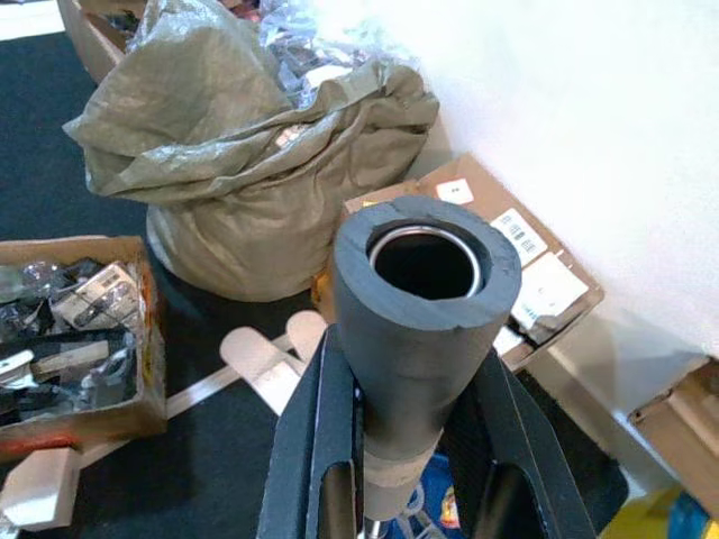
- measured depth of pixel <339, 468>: 6.7cm.
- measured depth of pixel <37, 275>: 79.5cm.
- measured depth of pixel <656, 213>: 65.5cm.
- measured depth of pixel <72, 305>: 82.0cm.
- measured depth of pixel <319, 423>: 7.0cm.
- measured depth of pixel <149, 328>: 79.6cm.
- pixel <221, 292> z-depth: 90.4cm.
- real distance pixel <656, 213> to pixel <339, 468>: 74.0cm.
